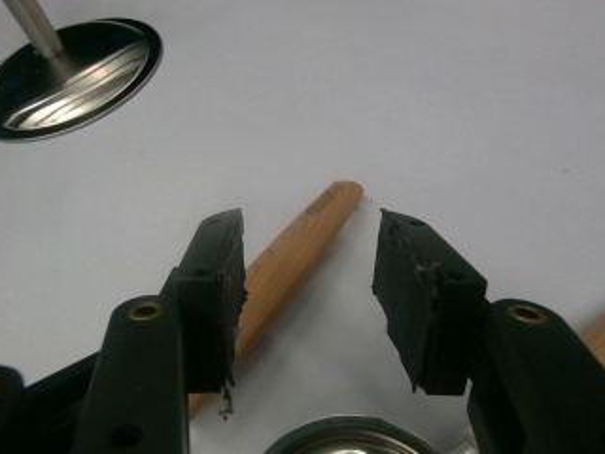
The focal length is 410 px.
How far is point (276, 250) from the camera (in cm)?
16.0
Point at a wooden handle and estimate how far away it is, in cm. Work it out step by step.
Position in the image: (280, 269)
Edges: (266, 250), (303, 279)
Size in the image = sqrt((303 - 266)**2 + (279 - 250)**2) = 47 px
Actual size ~ 1.8 cm
Distance from the camera = focal length * actual size / size in the image = 410 * 1.8 / 47 = 15.7 cm
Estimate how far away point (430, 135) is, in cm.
20.8
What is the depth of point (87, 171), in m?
0.237
